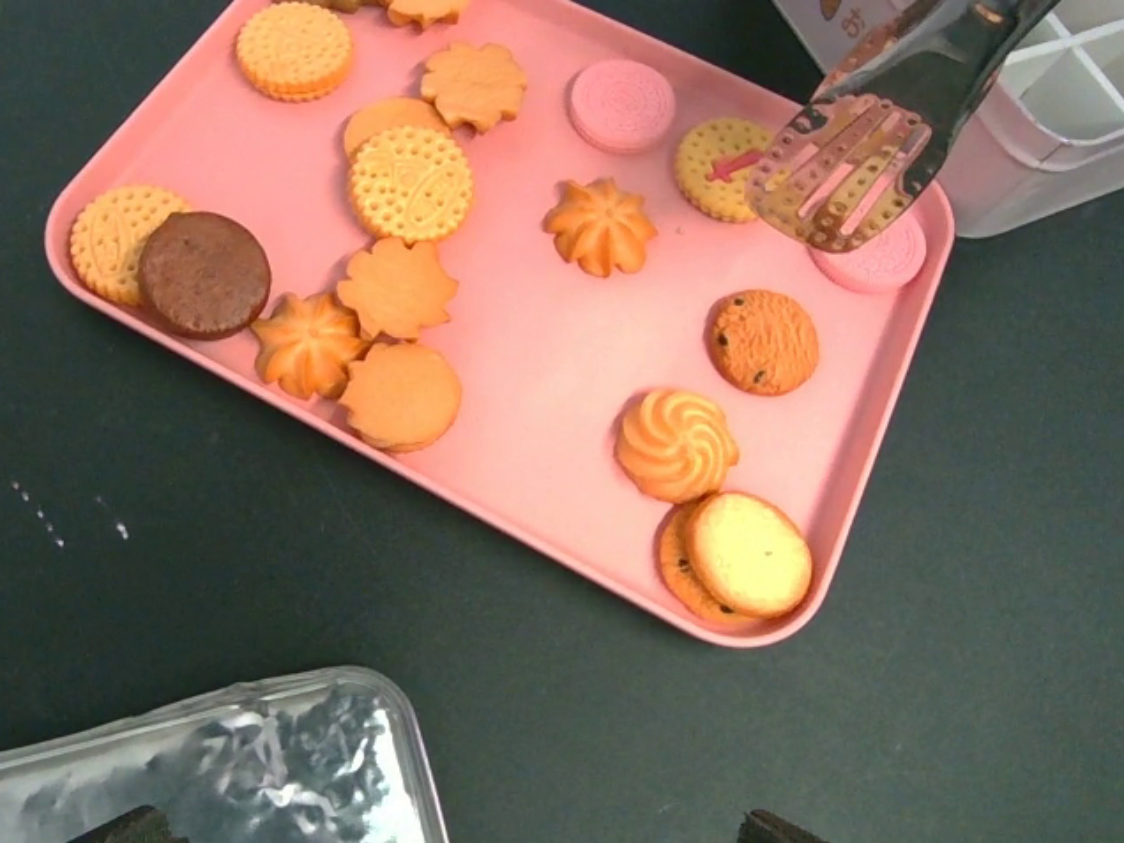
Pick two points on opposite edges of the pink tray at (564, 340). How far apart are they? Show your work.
Real size: about 30.6 cm
Edges: (180, 62), (877, 443)
Size in the image = sqrt((877 - 180)^2 + (443 - 62)^2) = 794 px
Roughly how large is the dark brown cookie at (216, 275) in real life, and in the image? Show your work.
Real size: about 4.3 cm
Edges: (138, 275), (269, 275)
Size in the image = 269 - 138 = 131 px
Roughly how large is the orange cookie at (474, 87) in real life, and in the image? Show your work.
Real size: about 4.2 cm
Edges: (421, 85), (525, 90)
Size in the image = sqrt((525 - 421)^2 + (90 - 85)^2) = 104 px
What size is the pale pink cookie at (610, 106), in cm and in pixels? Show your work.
Real size: about 4.4 cm
Edges: (569, 106), (674, 106)
Size in the image = 674 - 569 = 105 px
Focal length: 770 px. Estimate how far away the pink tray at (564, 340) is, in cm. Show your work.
Depth = focal length * real size / size in the image = 770 * 30.6 / 794 = 29.7 cm
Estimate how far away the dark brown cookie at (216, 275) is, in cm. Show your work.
Depth = focal length * real size / size in the image = 770 * 4.3 / 131 = 25.3 cm
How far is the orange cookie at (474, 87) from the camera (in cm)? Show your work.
Depth = focal length * real size / size in the image = 770 * 4.2 / 104 = 31.1 cm
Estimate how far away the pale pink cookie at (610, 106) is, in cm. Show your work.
Depth = focal length * real size / size in the image = 770 * 4.4 / 105 = 32.3 cm
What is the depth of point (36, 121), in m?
0.312
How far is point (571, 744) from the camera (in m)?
0.242
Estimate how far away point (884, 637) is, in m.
0.258
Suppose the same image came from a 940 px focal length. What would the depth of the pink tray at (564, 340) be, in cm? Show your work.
Depth = focal length * real size / size in the image = 940 * 30.6 / 794 = 36.2 cm
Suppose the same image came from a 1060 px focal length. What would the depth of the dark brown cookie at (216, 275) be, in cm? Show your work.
Depth = focal length * real size / size in the image = 1060 * 4.3 / 131 = 34.8 cm
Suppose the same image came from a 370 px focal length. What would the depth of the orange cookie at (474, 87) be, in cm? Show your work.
Depth = focal length * real size / size in the image = 370 * 4.2 / 104 = 14.9 cm
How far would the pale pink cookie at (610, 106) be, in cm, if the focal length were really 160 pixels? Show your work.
Depth = focal length * real size / size in the image = 160 * 4.4 / 105 = 6.7 cm
